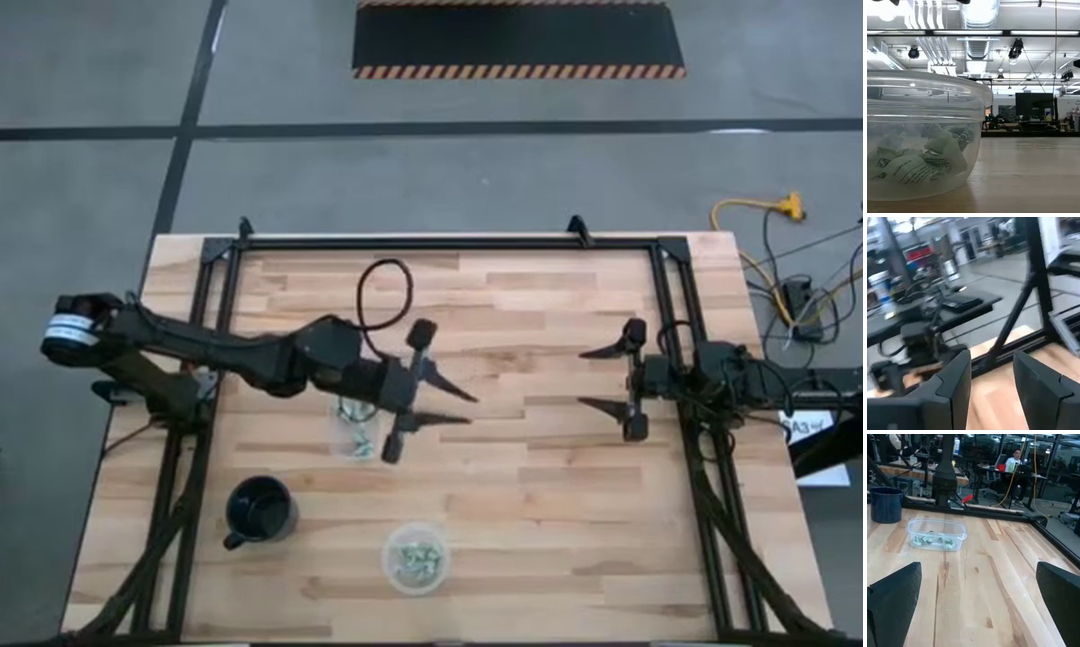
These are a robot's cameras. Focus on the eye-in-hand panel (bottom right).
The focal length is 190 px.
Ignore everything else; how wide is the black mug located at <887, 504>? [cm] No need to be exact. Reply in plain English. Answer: The true width of the black mug located at <887, 504> is 9 cm.
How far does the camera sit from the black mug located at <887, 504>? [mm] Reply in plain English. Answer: In camera coordinates, the black mug located at <887, 504> has a depth of 543 mm.
